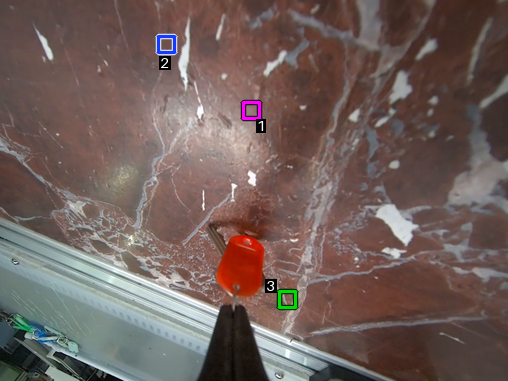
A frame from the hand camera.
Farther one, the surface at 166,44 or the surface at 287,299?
surface at 287,299
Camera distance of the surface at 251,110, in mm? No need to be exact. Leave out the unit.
95
